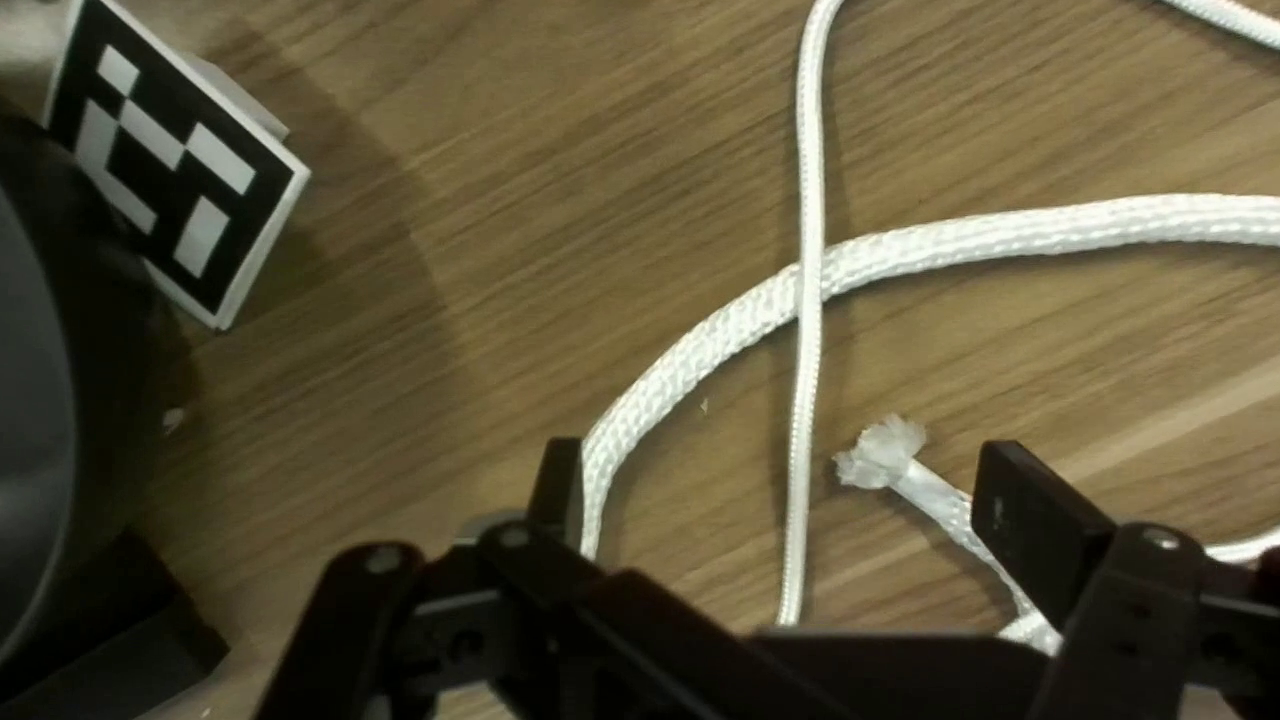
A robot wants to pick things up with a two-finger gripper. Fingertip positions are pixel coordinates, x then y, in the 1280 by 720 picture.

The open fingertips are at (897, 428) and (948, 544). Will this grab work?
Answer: No

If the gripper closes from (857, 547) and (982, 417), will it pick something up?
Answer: Yes

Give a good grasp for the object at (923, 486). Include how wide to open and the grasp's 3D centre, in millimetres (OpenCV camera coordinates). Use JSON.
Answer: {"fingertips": [[845, 538], [948, 367]], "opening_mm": 64, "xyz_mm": [80, 29, 232]}

